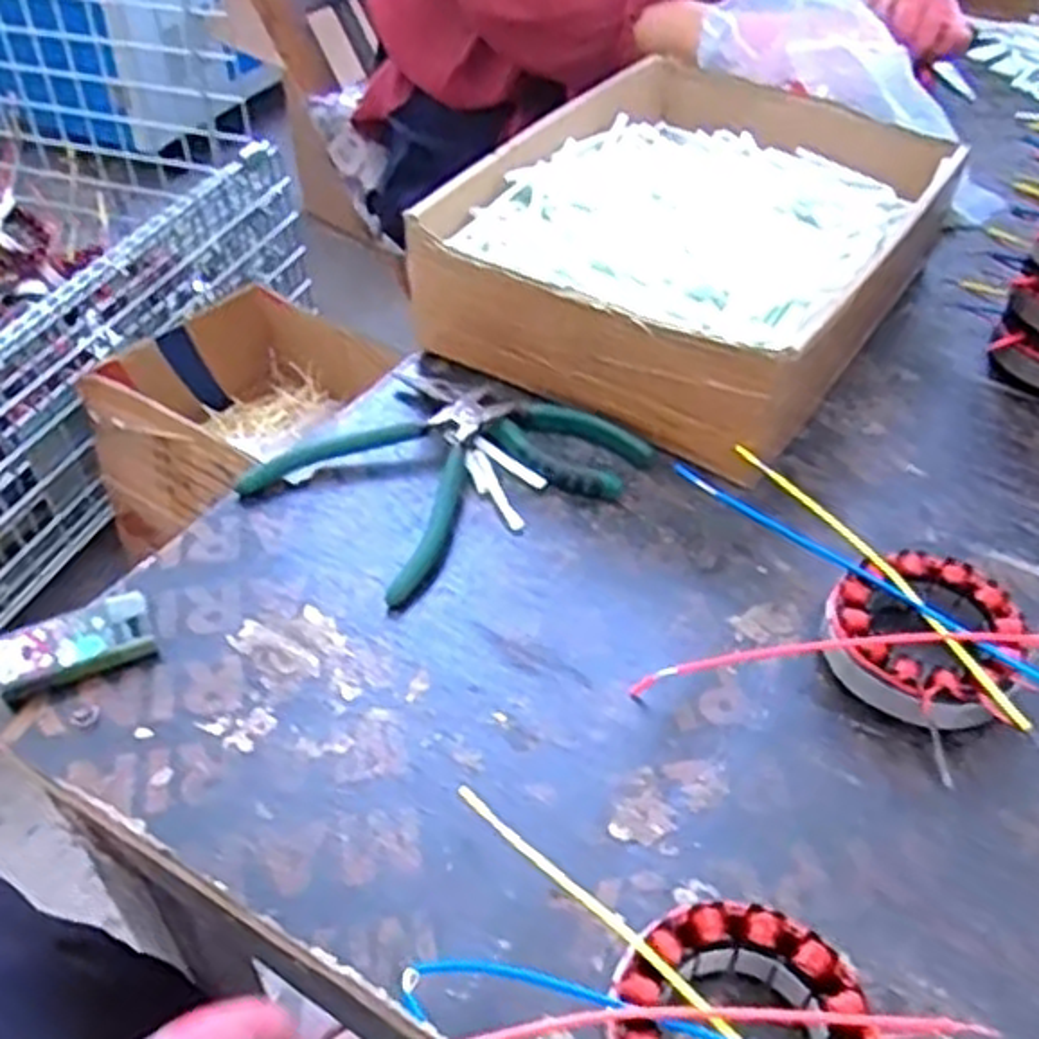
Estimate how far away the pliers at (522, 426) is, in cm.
59.9
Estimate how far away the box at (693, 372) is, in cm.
68.4
